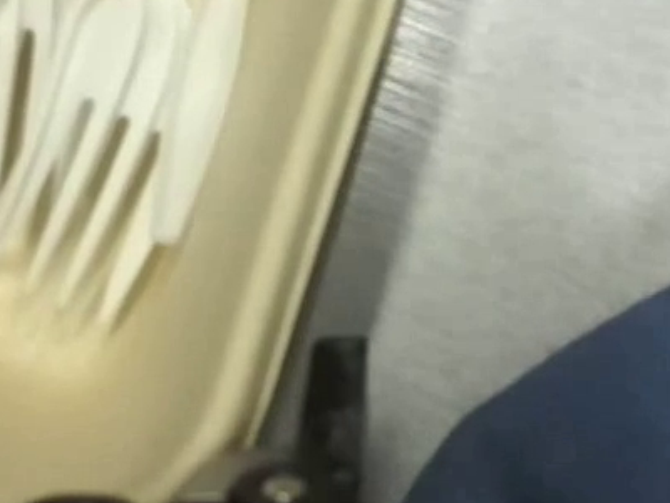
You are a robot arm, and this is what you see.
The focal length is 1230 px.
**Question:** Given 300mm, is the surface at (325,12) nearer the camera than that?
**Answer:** yes

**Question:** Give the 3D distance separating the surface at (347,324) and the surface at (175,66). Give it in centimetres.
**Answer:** roughly 5cm

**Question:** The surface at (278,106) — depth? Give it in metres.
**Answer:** Looks like 0.17m.

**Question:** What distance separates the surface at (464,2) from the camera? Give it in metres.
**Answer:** Depth: 0.21m.

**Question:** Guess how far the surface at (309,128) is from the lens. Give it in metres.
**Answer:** Depth: 0.16m.

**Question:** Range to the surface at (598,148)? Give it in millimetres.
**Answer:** Looks like 206mm.

